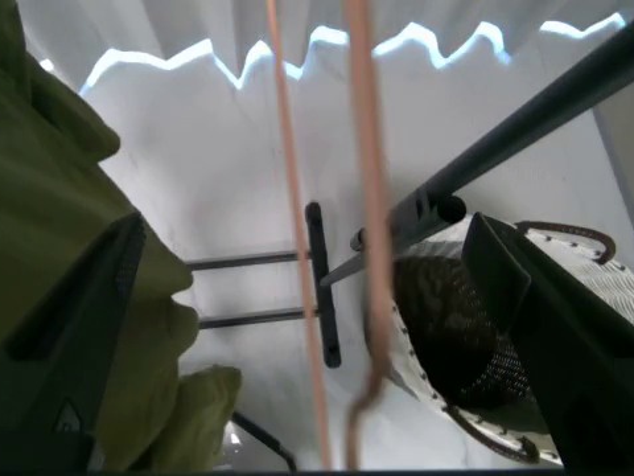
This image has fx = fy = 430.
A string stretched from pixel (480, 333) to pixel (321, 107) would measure 73 cm.
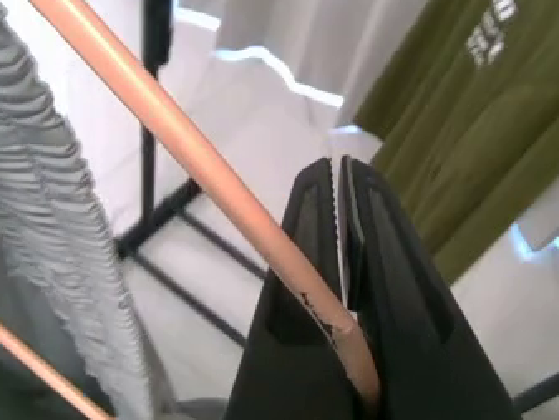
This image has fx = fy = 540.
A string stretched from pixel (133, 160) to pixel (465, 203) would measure 101 cm.
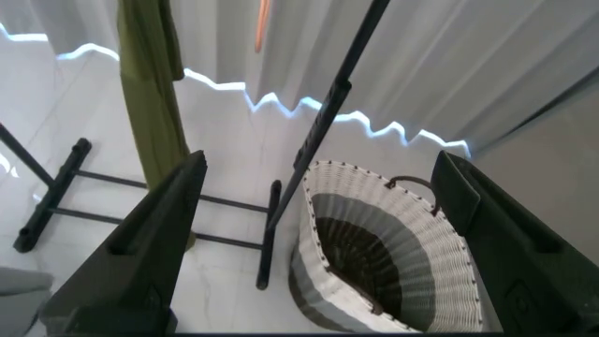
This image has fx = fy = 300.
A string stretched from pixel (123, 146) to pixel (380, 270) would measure 107 cm.
